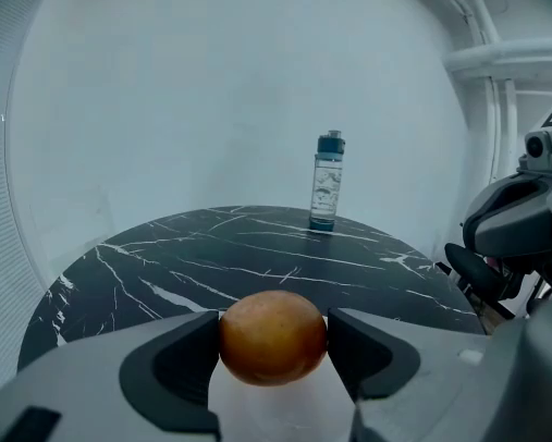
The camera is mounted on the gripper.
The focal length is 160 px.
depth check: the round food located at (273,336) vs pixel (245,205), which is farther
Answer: Pixel (245,205)
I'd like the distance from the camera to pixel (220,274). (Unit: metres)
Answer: About 0.247 m
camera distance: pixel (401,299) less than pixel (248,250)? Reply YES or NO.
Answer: YES
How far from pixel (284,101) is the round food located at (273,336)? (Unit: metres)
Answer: About 0.825 m
